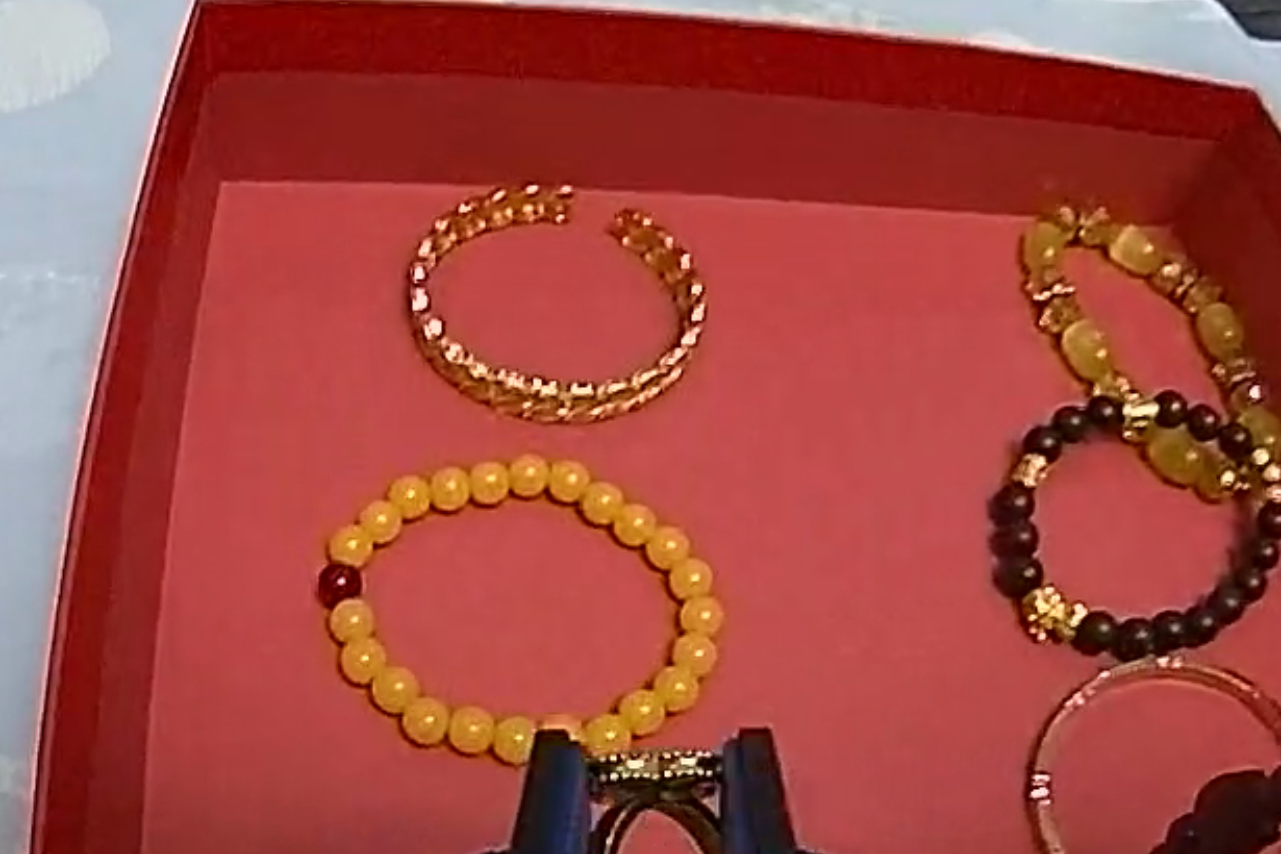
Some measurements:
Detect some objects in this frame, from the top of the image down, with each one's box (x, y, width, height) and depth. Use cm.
1. gold bangle: [406, 185, 300, 240], 23.8 cm
2. gold bangle: [317, 454, 408, 315], 20.7 cm

